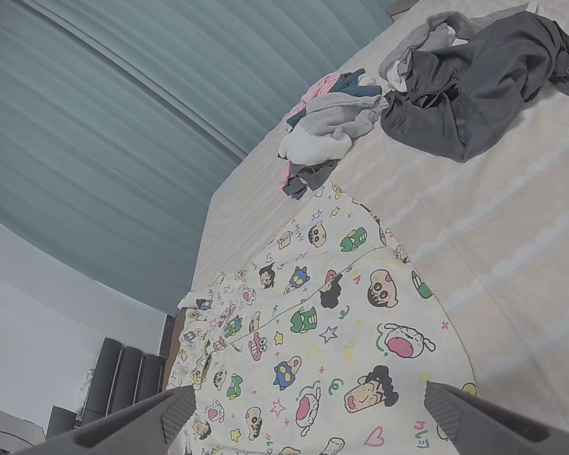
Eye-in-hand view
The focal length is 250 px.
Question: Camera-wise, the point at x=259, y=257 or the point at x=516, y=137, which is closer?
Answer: point at x=516, y=137

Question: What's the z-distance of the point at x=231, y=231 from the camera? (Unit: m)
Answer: 0.839

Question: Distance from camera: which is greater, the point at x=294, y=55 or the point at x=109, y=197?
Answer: point at x=109, y=197

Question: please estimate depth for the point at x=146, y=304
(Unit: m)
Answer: 2.168

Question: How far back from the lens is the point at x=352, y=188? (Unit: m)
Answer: 0.454

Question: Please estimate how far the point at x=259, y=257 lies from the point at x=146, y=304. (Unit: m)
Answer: 2.189

